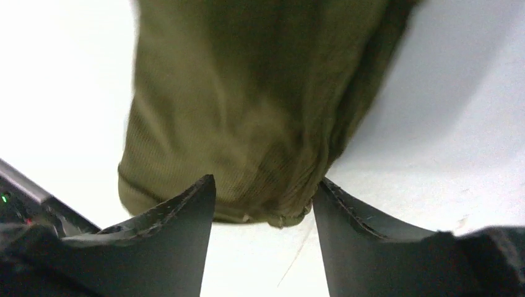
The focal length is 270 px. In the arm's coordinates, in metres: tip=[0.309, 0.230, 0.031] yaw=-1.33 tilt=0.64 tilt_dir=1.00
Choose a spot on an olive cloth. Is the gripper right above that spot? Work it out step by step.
Olive cloth: pixel (259, 71)
Spot straight below the gripper: (274, 169)
Error right in the picture ≈ -0.008 m
Error up in the picture ≈ 0.057 m
Picture right, in the arm's axes = (cos(yaw), sin(yaw)) = (cos(-1.33), sin(-1.33)) = (0.238, -0.971)
Picture up, in the arm's axes = (-sin(yaw), cos(yaw)) = (0.971, 0.238)
Move = error right * picture right + error up * picture up = -0.008 * (0.238, -0.971) + 0.057 * (0.971, 0.238) = (0.053, 0.021) m
Goal = tip + move = (0.309, 0.230) + (0.053, 0.021) = (0.362, 0.251) m
Length of the move = sqrt(0.053^2 + 0.021^2) = 0.057 m
Lined up (within 0.02 m)? 0.057 >= 0.02, so no
